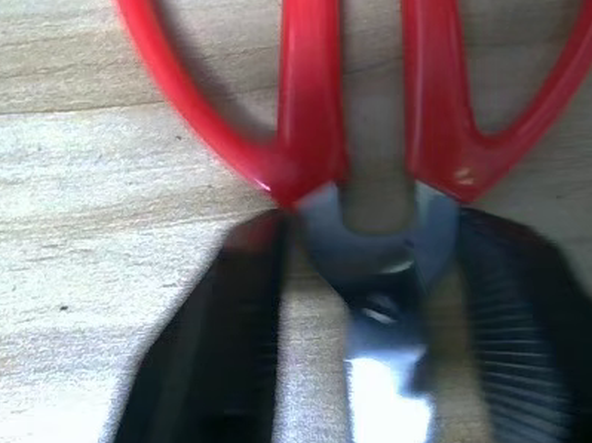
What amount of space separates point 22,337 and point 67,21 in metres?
0.06

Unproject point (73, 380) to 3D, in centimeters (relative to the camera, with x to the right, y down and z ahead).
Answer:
(-4.1, 2.9, 11.0)

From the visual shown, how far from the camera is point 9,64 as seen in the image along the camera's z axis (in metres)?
0.10

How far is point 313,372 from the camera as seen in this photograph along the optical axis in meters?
0.10

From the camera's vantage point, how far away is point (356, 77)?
9.8 cm

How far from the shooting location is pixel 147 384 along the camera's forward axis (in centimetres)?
7.3

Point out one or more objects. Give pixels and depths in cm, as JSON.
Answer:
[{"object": "red scissors", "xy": [315, 15], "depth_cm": 9.4}]

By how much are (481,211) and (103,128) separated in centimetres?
6.7

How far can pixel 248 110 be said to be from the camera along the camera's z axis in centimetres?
10.1

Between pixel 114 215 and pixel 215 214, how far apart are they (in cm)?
1.8

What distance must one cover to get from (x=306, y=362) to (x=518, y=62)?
6.3 cm

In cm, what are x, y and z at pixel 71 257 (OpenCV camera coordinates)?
(-4.0, 0.6, 10.7)

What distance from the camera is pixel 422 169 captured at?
3.78 inches

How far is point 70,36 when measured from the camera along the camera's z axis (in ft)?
0.33

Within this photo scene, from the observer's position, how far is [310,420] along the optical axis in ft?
0.34
